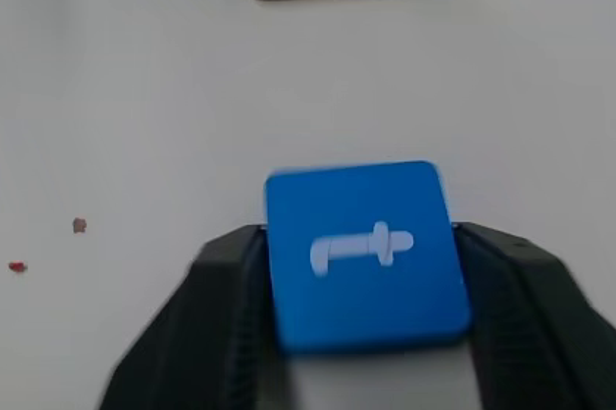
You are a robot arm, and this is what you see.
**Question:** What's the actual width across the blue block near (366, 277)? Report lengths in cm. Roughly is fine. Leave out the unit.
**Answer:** 3

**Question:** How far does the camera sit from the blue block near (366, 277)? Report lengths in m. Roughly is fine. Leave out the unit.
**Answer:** 0.09

